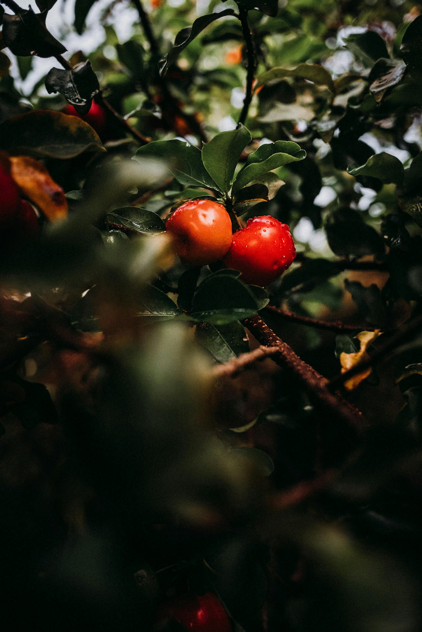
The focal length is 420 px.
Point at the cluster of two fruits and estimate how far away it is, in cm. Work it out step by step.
Location: (230, 248)
Endpoints: (167, 222), (292, 260)
Size in the image = √((292 - 167)² + (260 - 222)²) = 131 px
Actual size ≈ 4.2 cm
Distance = focal length · actual size / size in the image = 420 · 4.2 / 131 = 13.5 cm
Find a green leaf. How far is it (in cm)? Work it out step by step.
Location: (180, 162)
Endpoints: (148, 143), (217, 187)
Size in the image = √((217 - 148)² + (187 - 143)²) = 82 px
Actual size ≈ 2.8 cm
Distance = focal length · actual size / size in the image = 420 · 2.8 / 82 = 14.3 cm
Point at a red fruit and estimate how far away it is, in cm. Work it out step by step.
Location: (261, 250)
Endpoints: (240, 271), (286, 224)
Size in the image = √((286 - 240)² + (271 - 224)²) = 66 px
Actual size ≈ 2.1 cm
Distance = focal length · actual size / size in the image = 420 · 2.1 / 66 = 13.4 cm
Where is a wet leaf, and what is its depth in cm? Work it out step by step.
Location: (190, 37)
Endpoints: (159, 66), (232, 9)
Size in the image = √((232 - 159)² + (66 - 9)²) = 93 px
Actual size ≈ 3.3 cm
Distance = focal length · actual size / size in the image = 420 · 3.3 / 93 = 14.9 cm
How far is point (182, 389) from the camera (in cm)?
8.2
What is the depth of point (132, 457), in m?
0.08
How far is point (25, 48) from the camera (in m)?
0.14
